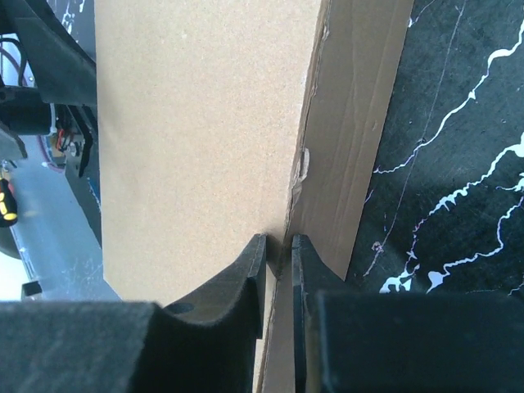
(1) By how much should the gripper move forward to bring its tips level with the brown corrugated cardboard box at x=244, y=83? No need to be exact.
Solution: ~4 cm.
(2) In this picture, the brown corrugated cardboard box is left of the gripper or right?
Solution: Left.
